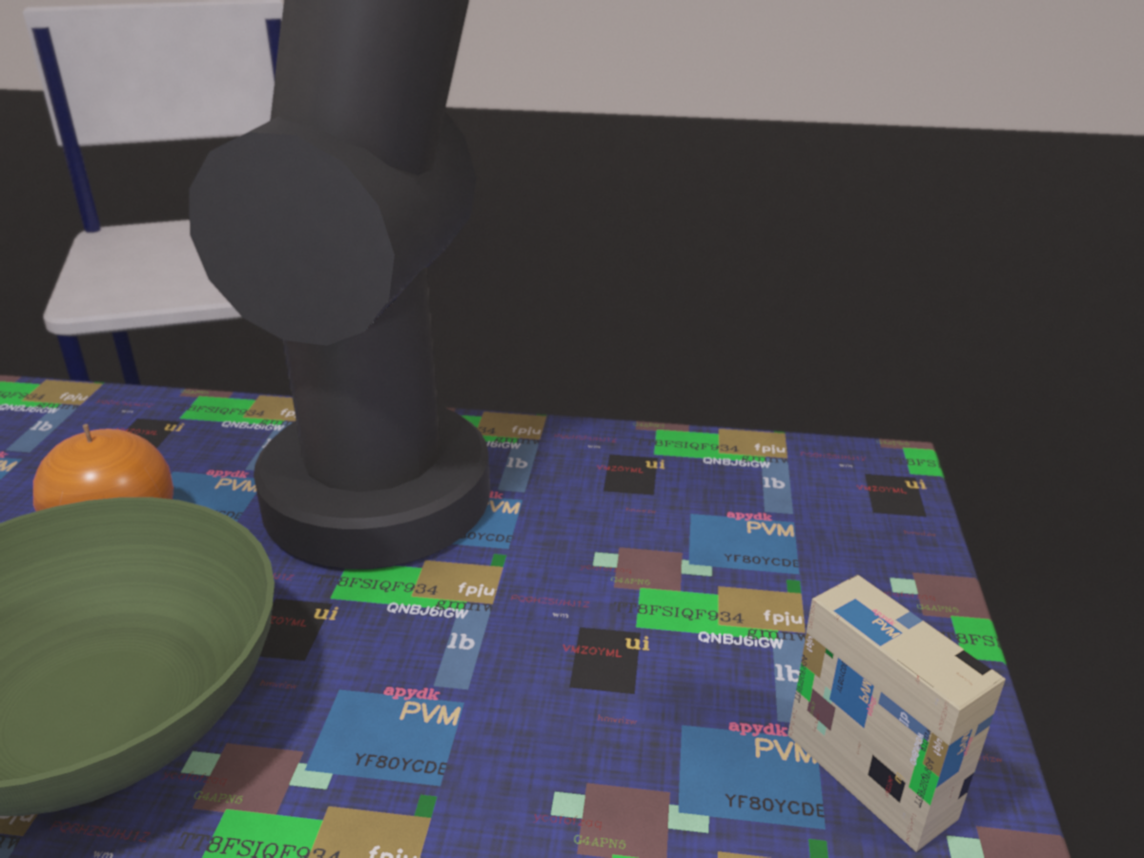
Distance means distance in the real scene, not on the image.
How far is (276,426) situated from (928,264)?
2644 millimetres

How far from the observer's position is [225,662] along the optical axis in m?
0.465

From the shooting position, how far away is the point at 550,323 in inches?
101.92

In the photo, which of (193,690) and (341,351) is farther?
(341,351)

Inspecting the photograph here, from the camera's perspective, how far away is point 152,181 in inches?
139.33

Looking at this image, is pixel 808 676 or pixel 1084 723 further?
pixel 1084 723

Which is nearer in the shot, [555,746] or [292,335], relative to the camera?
[555,746]

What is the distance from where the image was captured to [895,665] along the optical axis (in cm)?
37.6

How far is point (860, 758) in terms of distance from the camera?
0.410 m

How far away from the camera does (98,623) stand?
0.494 metres

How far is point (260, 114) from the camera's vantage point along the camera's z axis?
1.839 meters

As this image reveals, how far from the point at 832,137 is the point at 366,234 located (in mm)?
3975

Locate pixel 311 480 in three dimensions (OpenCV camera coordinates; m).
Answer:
(-0.146, 0.029, 0.555)

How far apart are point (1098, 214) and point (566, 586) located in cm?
339.2

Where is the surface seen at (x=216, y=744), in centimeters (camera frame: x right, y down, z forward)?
(-15.8, 14.0, 44.2)

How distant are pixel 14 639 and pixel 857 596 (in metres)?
0.393

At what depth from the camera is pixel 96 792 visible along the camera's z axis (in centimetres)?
37.7

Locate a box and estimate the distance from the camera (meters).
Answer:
[891, 708], 0.385 meters
